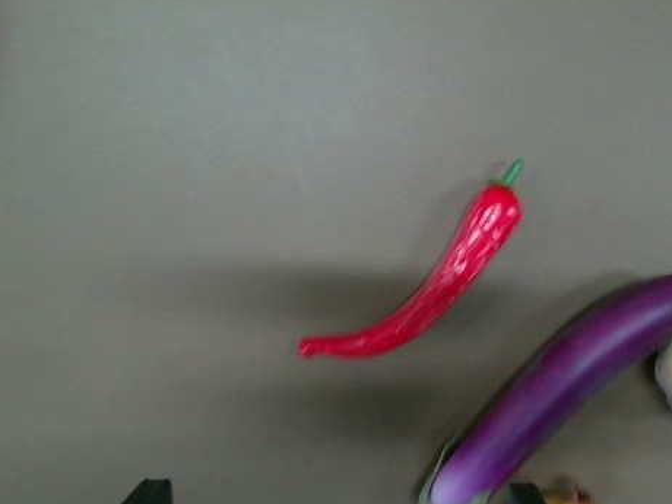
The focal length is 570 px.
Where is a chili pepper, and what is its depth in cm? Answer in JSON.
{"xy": [491, 218], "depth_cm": 32.8}
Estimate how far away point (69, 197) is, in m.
0.327
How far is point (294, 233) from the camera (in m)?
0.342
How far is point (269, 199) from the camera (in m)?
0.337
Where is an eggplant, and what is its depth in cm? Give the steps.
Pixel: (643, 316)
Endpoints: (519, 372), (563, 422)
Size in the image = sqrt((563 - 519)^2 + (422 - 372)^2) = 67 px
Real size ≈ 4.0 cm
Depth = focal length * real size / size in the image = 570 * 4.0 / 67 = 34.0 cm
